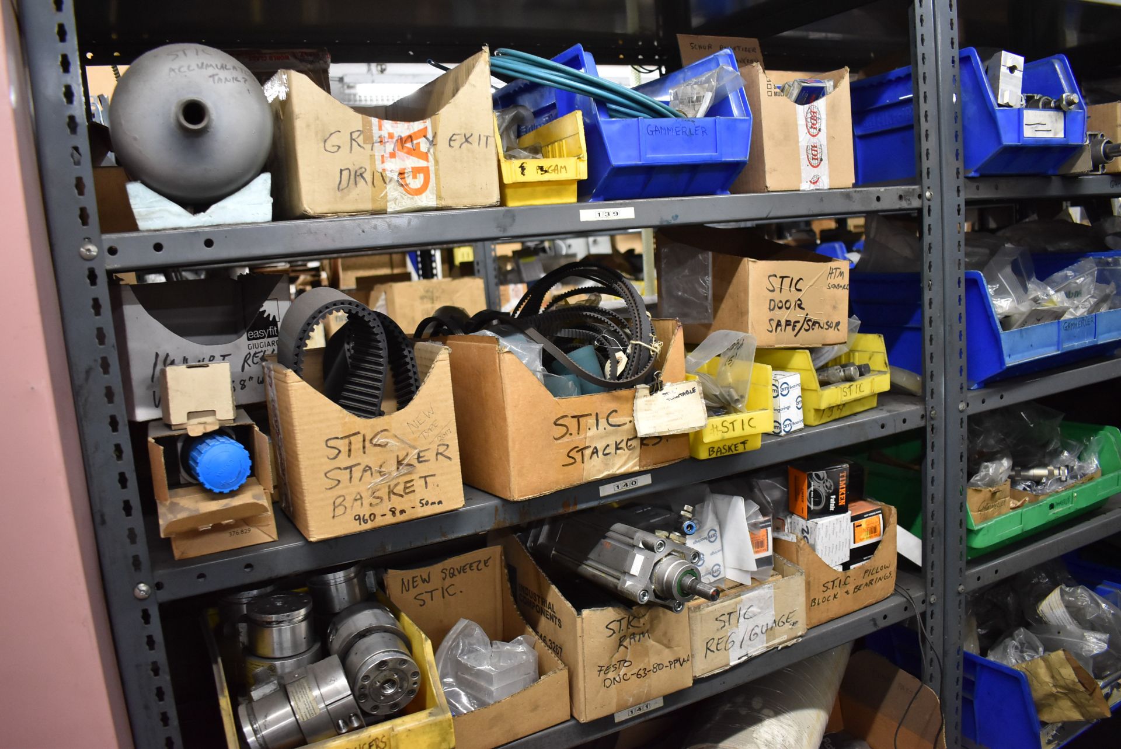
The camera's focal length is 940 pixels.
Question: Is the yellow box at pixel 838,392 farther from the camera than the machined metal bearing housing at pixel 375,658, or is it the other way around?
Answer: the yellow box

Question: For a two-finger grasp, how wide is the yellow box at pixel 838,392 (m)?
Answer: about 0.11 m

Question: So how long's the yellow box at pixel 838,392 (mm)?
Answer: about 171 mm

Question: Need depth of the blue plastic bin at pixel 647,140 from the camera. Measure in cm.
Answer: about 99 cm

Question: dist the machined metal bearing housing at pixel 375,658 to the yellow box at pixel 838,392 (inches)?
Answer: about 25 in

